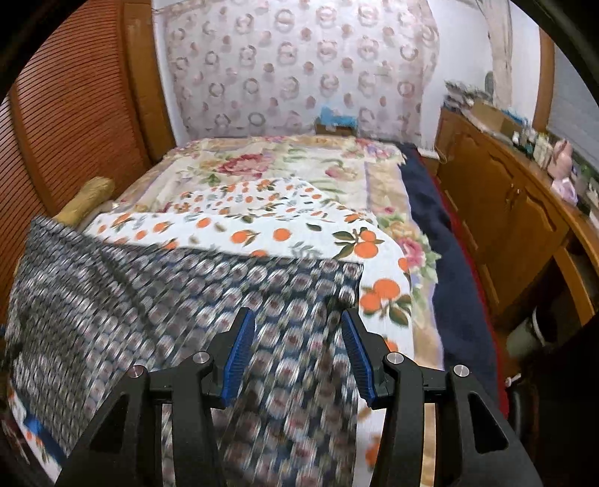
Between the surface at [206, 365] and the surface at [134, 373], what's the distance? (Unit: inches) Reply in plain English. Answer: The distance is about 1.1 inches.
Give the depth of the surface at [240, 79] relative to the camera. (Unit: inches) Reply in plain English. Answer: That's 57.2 inches.
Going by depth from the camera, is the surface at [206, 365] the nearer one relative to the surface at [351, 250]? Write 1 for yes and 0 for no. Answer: 1
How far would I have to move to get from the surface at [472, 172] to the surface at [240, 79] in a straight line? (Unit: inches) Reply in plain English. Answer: It comes to 71.5 inches.
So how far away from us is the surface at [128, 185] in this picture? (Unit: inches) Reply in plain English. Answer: I'd say 37.5 inches.
